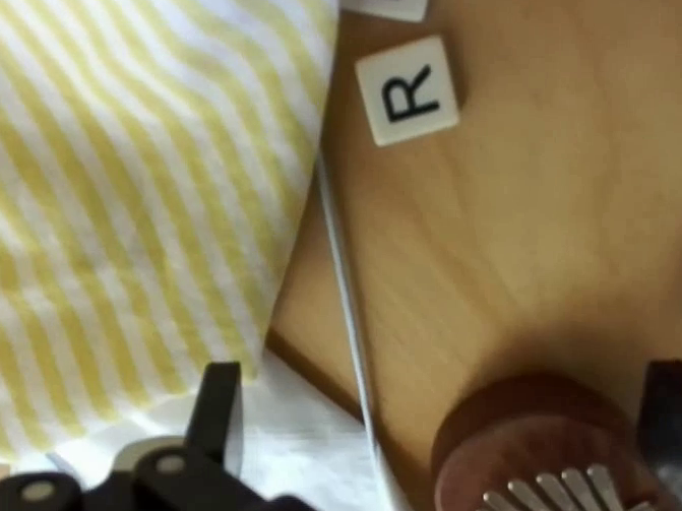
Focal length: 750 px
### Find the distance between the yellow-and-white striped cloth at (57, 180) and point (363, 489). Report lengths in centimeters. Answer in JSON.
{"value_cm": 11.2}

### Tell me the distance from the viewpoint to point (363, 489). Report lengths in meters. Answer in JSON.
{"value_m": 0.199}

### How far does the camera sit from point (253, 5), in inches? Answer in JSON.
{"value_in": 5.6}

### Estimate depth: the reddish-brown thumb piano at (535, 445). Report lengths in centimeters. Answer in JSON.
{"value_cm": 17.4}

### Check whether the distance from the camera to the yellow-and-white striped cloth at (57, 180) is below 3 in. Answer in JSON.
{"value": false}

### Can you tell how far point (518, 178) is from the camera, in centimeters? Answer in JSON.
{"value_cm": 17.1}

